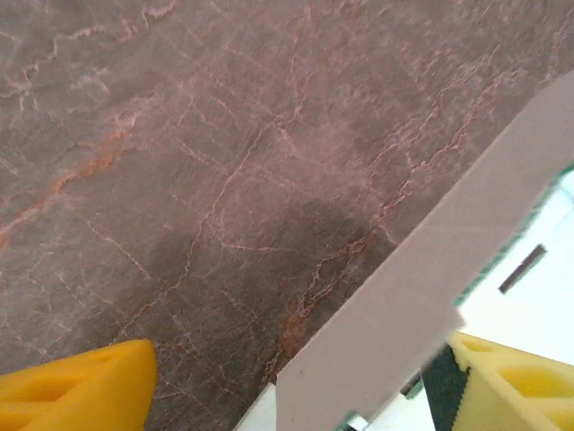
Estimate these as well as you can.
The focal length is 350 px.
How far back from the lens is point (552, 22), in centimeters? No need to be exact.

21

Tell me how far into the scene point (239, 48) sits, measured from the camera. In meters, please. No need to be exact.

0.15

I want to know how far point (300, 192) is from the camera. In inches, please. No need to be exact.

6

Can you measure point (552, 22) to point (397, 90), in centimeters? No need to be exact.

13

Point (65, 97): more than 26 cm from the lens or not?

no

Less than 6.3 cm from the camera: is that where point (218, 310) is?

no

